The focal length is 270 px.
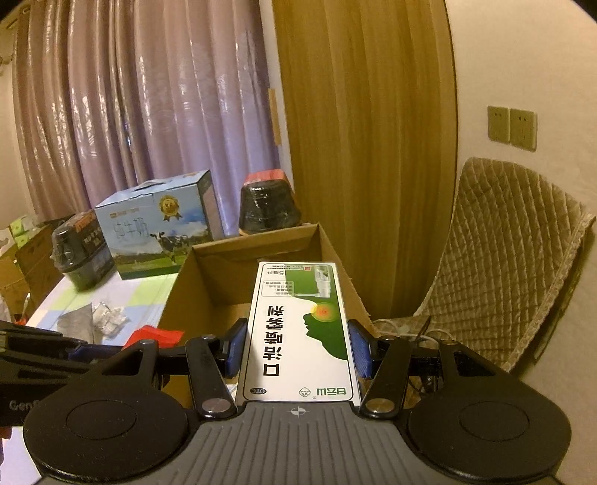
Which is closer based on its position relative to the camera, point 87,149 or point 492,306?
point 492,306

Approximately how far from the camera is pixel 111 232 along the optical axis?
54.2 centimetres

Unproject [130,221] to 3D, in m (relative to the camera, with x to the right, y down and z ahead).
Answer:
(-0.360, -0.083, 0.533)

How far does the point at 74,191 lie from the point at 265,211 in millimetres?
1574

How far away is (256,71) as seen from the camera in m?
1.171

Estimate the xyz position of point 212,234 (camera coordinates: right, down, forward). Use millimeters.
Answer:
(-174, -51, 573)

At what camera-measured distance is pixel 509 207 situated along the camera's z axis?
49.5cm

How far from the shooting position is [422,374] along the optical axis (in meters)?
0.078

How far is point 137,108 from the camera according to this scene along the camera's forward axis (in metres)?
1.193

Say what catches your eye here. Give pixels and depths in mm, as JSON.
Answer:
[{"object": "green-and-white medicine carton", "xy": [302, 335], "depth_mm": 116}]

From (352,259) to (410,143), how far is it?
1.276ft

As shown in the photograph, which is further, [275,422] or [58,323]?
[58,323]

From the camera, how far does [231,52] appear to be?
110.4 cm

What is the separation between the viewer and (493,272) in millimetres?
561

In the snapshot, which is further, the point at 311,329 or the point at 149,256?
the point at 149,256

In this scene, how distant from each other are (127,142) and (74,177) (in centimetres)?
44.2

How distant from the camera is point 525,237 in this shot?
17.62 inches

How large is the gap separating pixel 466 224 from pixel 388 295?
0.387 meters
